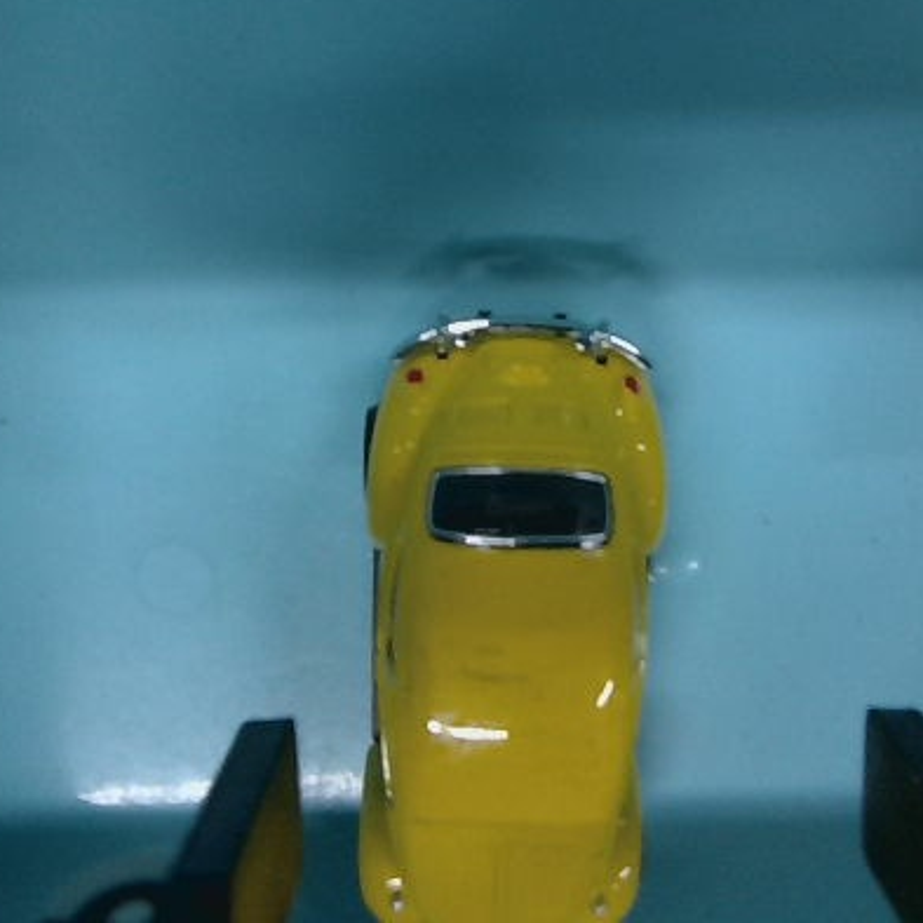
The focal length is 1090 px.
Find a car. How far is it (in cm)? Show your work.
Location: (515, 435)
Edges: (374, 618), (647, 621)
Size in the image = √((647 − 374)² + (621 − 618)²) = 273 px
Physical size ≈ 4.0 cm
Depth = focal length × physical size ÷ size in the image = 1090 × 4.0 ÷ 273 = 16.0 cm
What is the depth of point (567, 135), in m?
0.171
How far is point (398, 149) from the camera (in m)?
0.172
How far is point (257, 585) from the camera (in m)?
0.190
